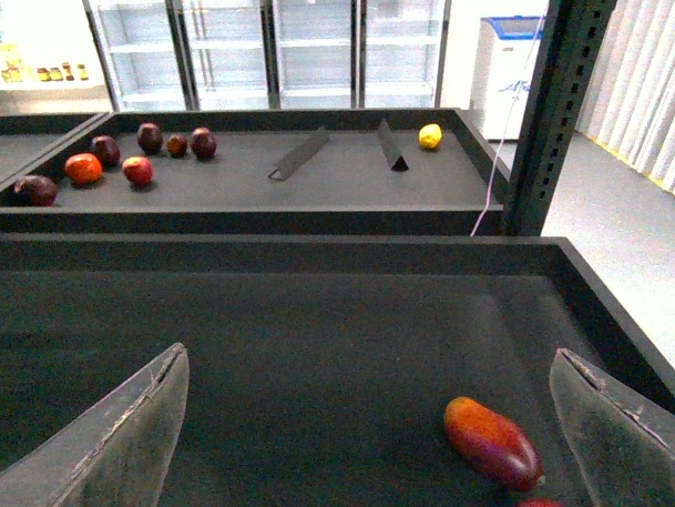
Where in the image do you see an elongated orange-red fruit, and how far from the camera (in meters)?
[494, 443], 0.475 meters

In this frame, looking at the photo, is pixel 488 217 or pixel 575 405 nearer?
pixel 575 405

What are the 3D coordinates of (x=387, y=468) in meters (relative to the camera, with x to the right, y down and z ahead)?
(0.057, 0.247, 0.499)

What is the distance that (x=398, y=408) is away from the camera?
0.570 meters

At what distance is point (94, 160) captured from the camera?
120.2 centimetres

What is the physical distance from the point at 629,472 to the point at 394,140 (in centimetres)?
132.0

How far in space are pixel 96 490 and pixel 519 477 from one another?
48.9 cm

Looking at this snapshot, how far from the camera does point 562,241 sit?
80.3 centimetres

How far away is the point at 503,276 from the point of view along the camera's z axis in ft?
2.694

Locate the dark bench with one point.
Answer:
[309,291]

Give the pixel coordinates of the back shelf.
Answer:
(309, 188)

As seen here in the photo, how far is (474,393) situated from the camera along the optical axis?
589 millimetres

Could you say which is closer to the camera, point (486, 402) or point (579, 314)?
point (486, 402)

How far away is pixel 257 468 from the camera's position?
1.661 ft

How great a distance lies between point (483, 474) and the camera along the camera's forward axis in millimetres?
478

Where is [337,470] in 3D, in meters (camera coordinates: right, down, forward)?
(0.000, 0.250, 0.500)

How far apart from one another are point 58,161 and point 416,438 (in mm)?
1202

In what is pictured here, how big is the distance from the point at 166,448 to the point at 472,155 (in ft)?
4.277

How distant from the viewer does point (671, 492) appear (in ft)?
0.226

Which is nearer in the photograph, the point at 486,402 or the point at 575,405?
the point at 575,405
